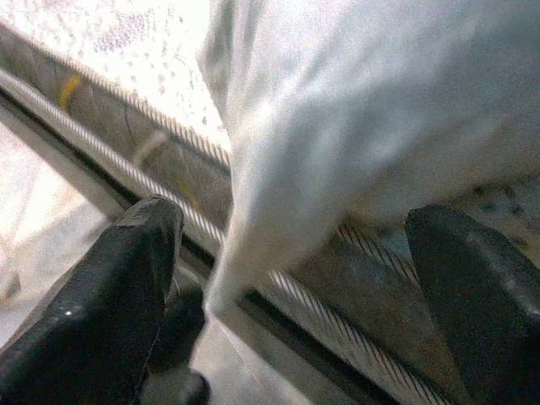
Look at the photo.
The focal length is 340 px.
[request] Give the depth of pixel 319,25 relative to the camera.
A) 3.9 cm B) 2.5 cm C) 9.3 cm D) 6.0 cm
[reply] C
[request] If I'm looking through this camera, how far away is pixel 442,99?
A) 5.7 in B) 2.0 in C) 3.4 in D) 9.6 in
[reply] C
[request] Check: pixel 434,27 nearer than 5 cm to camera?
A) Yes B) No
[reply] B
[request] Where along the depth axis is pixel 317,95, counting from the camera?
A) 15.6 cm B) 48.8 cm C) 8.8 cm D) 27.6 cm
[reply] C
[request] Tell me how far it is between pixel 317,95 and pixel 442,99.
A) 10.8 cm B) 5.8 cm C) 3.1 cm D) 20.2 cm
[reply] C
